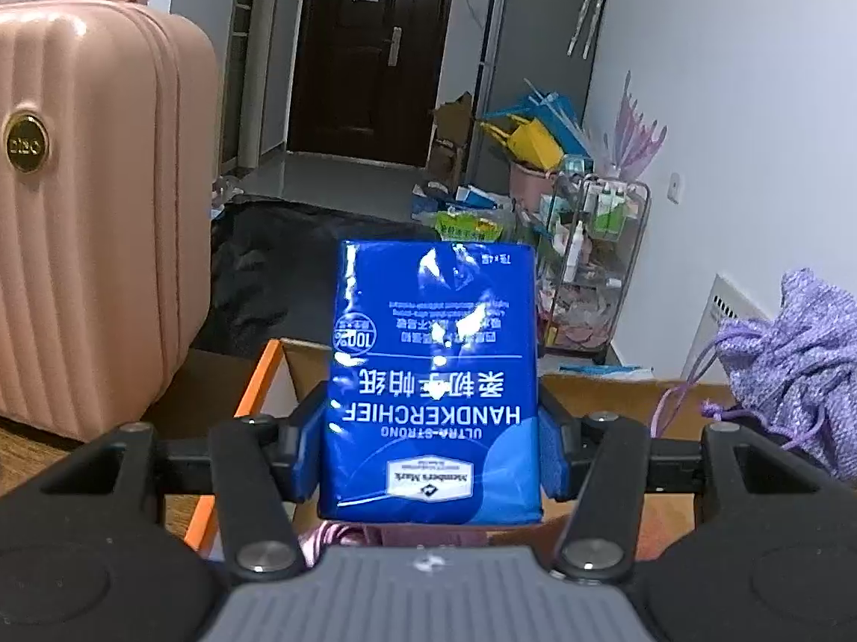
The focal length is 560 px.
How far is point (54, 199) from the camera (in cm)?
20.3
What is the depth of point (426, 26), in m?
4.229
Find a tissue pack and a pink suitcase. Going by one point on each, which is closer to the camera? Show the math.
Tissue pack: at (432, 413), depth ~ 12.5 cm
Pink suitcase: at (25, 157), depth ~ 19.4 cm
Compare the depths: 12.5 < 19.4
Closer: tissue pack
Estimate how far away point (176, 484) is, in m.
0.091
